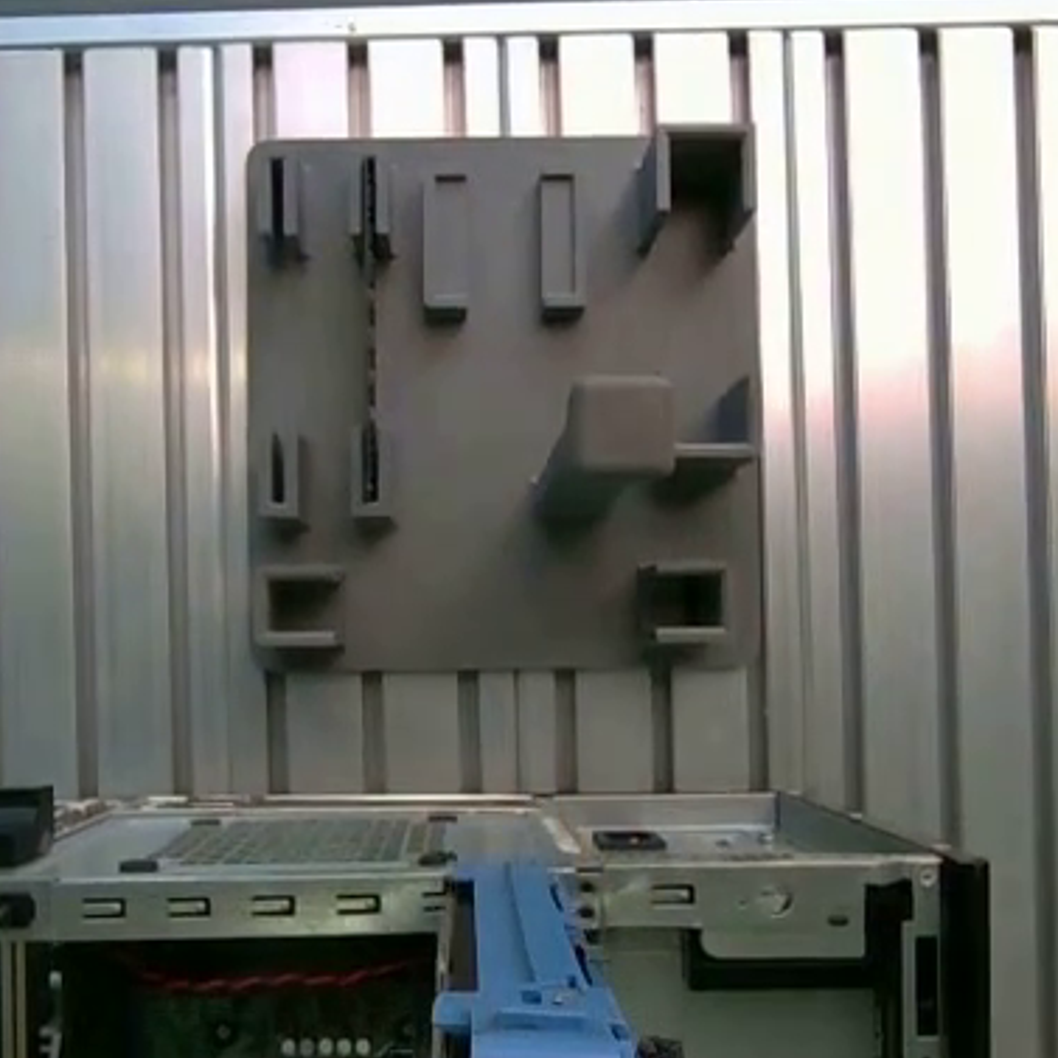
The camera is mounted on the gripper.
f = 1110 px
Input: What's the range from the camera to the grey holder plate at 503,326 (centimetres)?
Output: Approximately 44.8 centimetres.
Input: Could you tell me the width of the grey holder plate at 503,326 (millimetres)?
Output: That'd be about 200 millimetres.
